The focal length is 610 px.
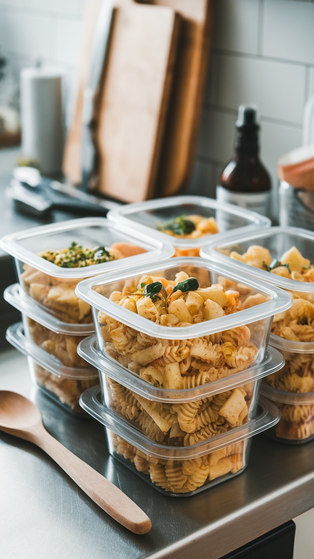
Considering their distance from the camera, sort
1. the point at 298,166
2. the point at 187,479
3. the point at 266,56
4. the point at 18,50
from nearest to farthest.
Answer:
the point at 187,479, the point at 298,166, the point at 266,56, the point at 18,50

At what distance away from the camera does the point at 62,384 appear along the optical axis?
0.79m

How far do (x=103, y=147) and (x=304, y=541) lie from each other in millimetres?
1007

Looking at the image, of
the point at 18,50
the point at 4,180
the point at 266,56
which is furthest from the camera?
the point at 18,50

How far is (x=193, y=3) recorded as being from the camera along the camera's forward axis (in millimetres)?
1260

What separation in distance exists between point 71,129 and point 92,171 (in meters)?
0.19

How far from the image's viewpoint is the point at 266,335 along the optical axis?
631mm

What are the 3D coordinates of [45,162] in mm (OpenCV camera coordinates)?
(-306, -320, 1664)

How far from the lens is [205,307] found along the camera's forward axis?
619 mm

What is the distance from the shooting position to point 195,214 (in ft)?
3.38

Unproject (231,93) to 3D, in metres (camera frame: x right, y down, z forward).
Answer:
(0.16, -0.40, 1.30)

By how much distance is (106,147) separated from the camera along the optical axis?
1.44 meters

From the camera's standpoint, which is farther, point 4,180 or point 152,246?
point 4,180

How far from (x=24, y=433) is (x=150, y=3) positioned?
1037 millimetres

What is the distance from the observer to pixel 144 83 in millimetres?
1326

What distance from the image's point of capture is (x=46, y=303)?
0.75 metres

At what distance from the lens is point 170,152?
1.35 metres

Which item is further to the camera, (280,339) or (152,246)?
(152,246)

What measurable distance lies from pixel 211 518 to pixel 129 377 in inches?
6.4

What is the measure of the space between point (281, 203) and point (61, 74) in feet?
2.96

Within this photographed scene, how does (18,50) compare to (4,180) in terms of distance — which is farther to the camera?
(18,50)

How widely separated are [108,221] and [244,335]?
361 millimetres

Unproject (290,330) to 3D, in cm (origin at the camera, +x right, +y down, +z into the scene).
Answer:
(15, 6, 67)
